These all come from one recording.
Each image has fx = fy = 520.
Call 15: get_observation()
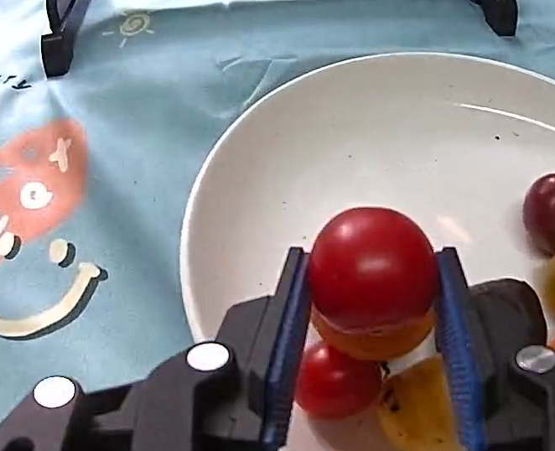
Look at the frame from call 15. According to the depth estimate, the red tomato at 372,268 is 0.107 metres from the camera.
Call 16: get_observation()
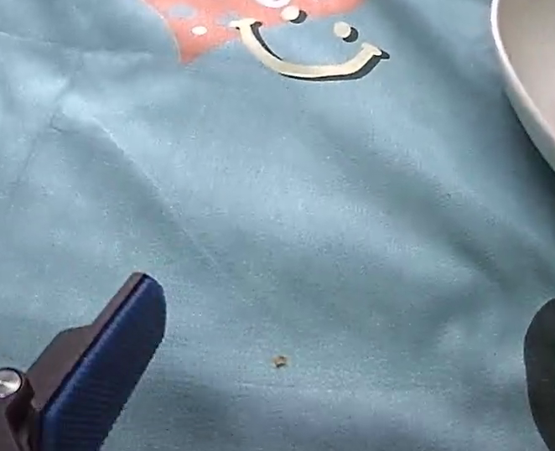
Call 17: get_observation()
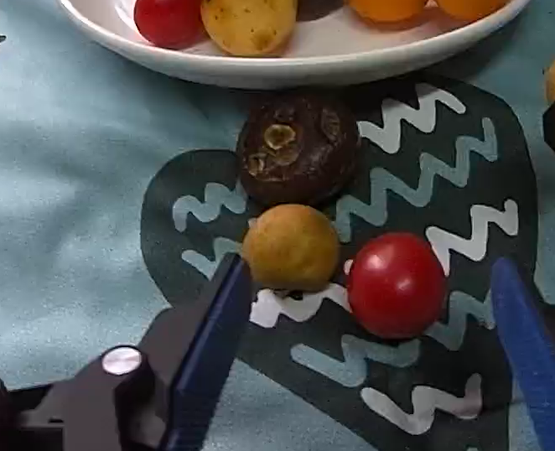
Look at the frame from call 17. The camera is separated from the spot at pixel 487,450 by 0.129 metres.
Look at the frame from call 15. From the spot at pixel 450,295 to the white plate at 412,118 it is 0.198 metres.
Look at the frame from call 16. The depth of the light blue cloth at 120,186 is 0.197 metres.
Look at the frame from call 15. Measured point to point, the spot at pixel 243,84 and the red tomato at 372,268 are 0.221 metres apart.
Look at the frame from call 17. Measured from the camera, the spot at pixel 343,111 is 0.169 metres away.
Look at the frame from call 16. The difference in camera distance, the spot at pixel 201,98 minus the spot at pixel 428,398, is 0.066 metres.
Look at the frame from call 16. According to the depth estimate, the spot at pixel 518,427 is 0.152 metres from the camera.
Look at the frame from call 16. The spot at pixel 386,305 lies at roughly 0.177 metres from the camera.
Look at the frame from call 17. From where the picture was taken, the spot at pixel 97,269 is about 0.172 metres away.
